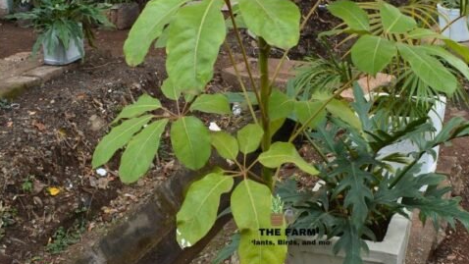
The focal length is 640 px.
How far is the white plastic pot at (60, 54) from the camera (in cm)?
435.2
